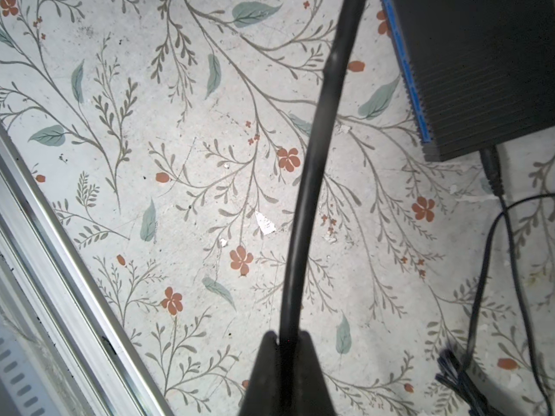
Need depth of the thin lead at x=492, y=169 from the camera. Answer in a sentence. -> The thin lead at x=492, y=169 is at a depth of 5.8 inches.
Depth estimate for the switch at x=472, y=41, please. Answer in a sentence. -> Relative to the camera, the switch at x=472, y=41 sits at a depth of 5.1 inches.
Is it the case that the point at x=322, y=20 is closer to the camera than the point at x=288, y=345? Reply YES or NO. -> NO
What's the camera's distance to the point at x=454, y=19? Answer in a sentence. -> The camera is separated from the point at x=454, y=19 by 5.1 inches.
